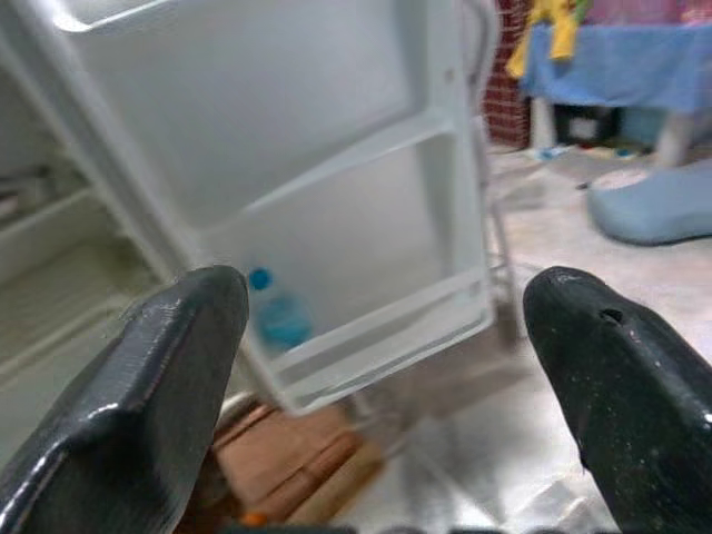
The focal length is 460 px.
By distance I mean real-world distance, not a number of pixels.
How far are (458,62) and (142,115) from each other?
1.123ft

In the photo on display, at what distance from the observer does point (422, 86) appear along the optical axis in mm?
566

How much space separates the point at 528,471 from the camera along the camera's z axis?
796 mm

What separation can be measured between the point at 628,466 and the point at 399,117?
1.756 ft

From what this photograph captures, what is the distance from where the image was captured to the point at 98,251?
80.8 centimetres

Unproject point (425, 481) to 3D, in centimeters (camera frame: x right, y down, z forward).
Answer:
(12.3, 39.1, 82.9)

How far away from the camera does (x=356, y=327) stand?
2.222 ft

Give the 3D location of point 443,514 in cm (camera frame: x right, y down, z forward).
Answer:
(14.7, 42.7, 78.3)

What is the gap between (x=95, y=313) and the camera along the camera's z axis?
0.712m

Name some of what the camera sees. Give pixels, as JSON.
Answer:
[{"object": "water bottle", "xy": [278, 316]}]

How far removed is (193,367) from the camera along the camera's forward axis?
7.1 centimetres

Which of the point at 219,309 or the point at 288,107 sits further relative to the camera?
the point at 288,107

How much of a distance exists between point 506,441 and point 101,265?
787 mm

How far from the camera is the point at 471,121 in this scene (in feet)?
1.797

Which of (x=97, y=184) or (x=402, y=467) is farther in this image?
(x=402, y=467)

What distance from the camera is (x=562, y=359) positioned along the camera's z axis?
8.7 centimetres

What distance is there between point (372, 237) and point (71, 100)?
40.2cm

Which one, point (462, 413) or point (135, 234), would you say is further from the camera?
point (462, 413)
